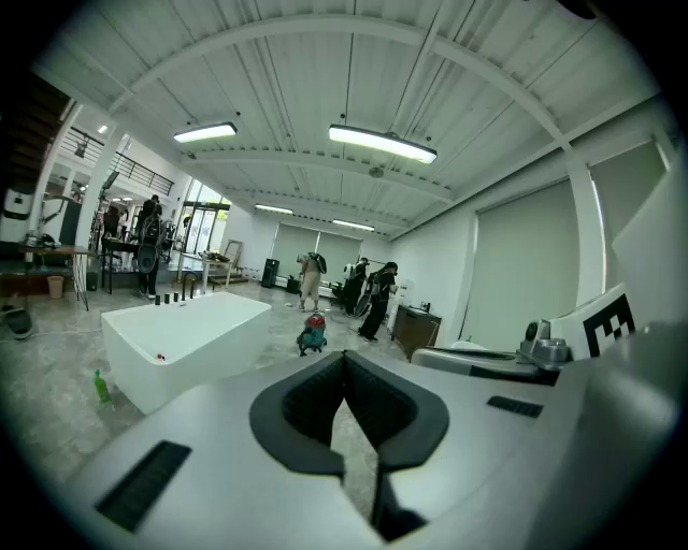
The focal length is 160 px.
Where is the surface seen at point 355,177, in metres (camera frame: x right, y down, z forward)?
(0.223, -1.843, 2.878)

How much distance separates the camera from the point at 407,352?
263.3 centimetres

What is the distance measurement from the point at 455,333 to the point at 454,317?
0.924 ft

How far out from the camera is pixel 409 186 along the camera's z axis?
2.408m

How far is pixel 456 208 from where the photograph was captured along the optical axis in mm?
2685

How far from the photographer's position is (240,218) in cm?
521.3

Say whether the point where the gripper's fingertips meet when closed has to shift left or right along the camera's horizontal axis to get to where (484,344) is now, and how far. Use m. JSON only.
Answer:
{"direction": "right", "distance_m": 1.991}

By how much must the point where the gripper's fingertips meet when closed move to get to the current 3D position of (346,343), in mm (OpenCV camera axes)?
(44, 1189, 2622)

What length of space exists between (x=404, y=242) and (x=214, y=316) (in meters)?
4.874

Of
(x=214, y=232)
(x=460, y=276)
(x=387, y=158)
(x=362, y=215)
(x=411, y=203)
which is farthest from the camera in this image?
(x=214, y=232)

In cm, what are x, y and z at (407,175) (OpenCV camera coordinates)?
(108.0, -164.3, 239.9)

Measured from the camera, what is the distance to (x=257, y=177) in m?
3.356

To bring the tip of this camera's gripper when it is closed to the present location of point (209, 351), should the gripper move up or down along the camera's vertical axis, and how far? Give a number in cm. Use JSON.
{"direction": "down", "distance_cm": 45.3}

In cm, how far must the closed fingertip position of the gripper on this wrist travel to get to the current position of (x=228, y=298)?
219.0

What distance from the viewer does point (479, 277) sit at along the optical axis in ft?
6.909

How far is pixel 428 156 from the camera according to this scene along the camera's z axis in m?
1.477

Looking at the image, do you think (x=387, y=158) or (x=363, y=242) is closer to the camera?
(x=387, y=158)

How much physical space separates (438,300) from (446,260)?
76.5 centimetres

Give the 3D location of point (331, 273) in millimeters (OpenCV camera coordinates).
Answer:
(-402, 15, 5370)

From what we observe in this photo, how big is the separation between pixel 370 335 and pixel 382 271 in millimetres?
1244

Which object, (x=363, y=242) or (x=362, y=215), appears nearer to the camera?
(x=362, y=215)

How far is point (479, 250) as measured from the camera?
2.168 meters

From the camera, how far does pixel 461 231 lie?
2.457 m

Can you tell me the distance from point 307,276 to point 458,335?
3271mm

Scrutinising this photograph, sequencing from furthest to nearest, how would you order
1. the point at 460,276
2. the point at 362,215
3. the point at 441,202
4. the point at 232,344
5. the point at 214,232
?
1. the point at 214,232
2. the point at 362,215
3. the point at 441,202
4. the point at 460,276
5. the point at 232,344

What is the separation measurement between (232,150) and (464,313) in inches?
195.29

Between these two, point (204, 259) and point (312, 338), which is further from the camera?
point (204, 259)
